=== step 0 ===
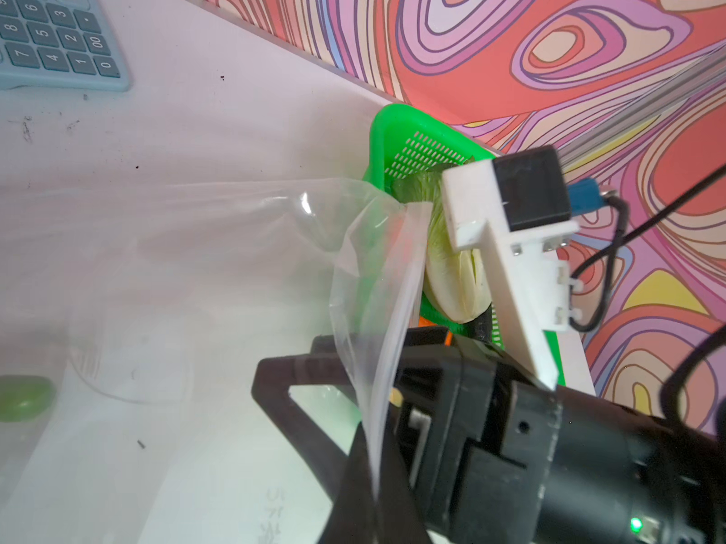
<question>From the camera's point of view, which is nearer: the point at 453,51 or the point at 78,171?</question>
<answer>point at 78,171</answer>
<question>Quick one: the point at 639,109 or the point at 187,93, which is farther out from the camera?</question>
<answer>point at 639,109</answer>
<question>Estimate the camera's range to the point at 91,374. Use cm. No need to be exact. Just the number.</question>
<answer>22</answer>
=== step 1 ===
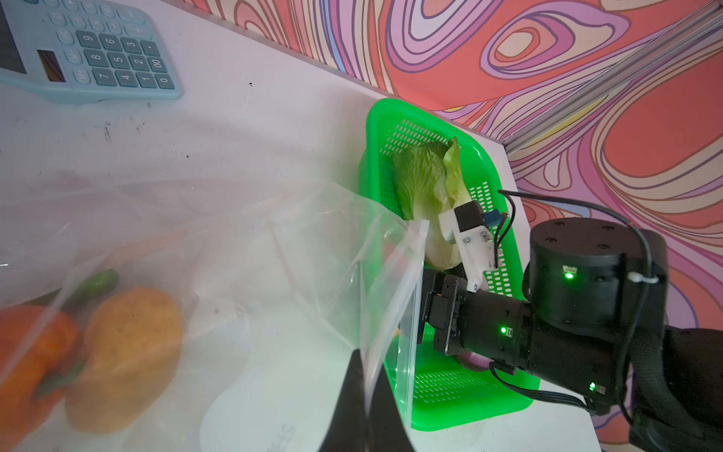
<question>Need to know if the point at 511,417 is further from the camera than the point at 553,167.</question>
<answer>no</answer>
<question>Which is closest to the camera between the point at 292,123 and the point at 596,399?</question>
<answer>point at 596,399</answer>
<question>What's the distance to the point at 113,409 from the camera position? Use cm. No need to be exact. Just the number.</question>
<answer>19</answer>
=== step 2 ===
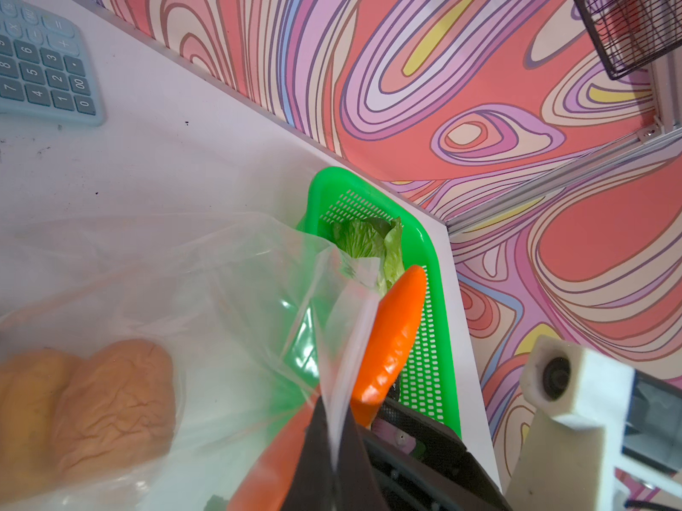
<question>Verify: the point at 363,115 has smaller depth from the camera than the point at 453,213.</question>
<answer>yes</answer>
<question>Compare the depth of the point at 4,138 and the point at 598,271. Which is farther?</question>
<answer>point at 598,271</answer>
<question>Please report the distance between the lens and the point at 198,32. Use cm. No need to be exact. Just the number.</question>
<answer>39</answer>
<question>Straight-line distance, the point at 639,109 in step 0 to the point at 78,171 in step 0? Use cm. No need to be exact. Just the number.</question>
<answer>87</answer>
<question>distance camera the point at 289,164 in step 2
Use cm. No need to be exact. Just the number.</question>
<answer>47</answer>
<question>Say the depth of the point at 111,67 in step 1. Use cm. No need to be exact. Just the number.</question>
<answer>26</answer>
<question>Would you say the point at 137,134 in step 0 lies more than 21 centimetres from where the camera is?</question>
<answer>yes</answer>
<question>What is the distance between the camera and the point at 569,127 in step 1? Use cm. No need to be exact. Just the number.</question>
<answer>65</answer>
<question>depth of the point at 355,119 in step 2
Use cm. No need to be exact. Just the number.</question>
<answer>53</answer>
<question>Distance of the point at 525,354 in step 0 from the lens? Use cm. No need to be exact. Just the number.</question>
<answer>11</answer>
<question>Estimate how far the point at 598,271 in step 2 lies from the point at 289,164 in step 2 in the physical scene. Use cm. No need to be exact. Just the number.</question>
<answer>64</answer>
